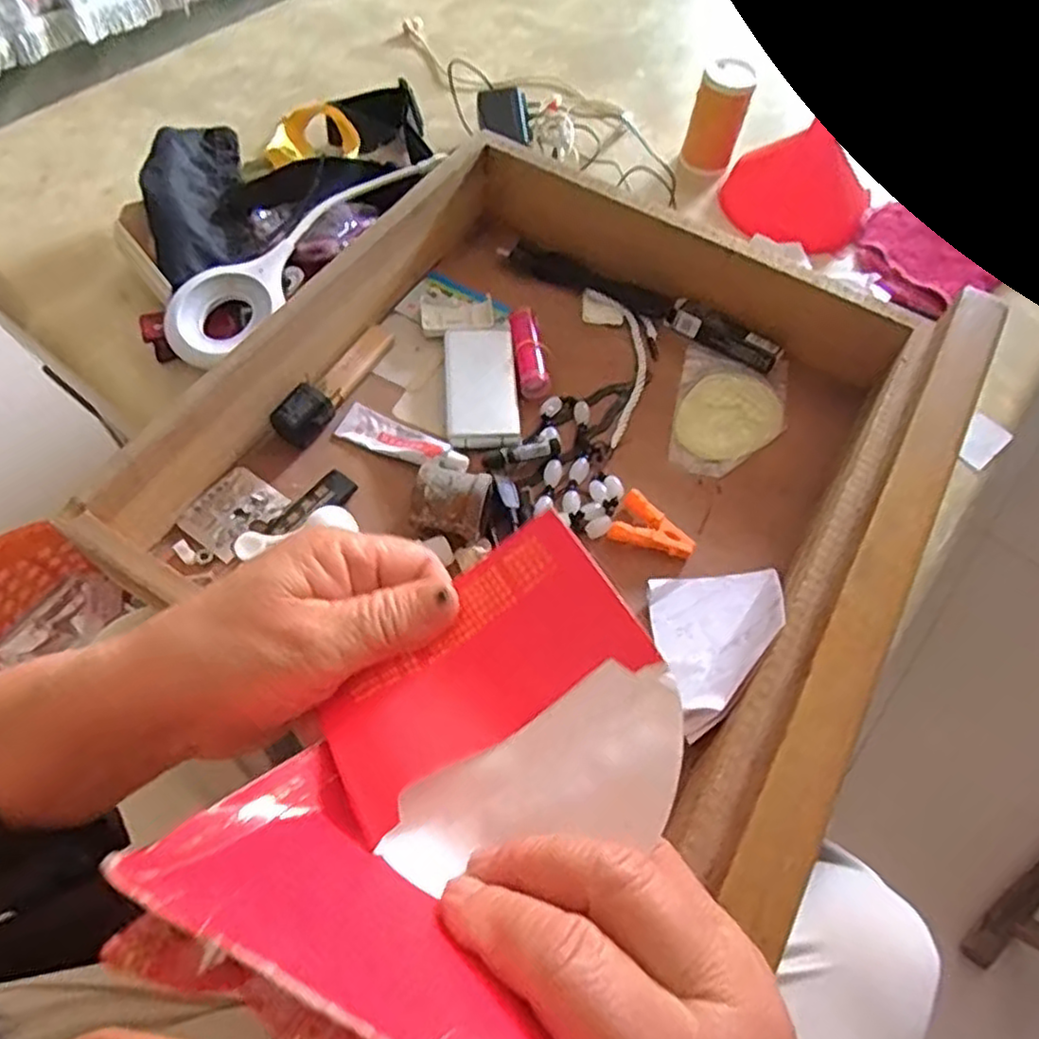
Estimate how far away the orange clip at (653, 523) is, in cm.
47.0
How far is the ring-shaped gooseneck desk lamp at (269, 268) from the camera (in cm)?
56.8
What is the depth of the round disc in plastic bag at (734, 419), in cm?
53.5
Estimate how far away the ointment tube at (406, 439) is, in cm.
49.8
